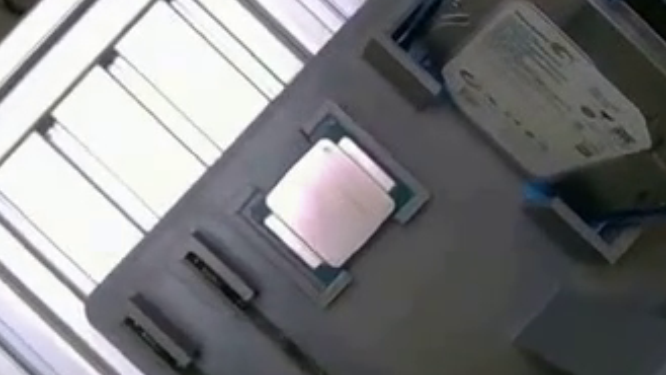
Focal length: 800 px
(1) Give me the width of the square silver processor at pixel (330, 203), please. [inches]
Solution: Somewhere near 1.9 inches.
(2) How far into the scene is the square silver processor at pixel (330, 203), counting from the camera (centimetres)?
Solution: Approximately 32.5 centimetres.
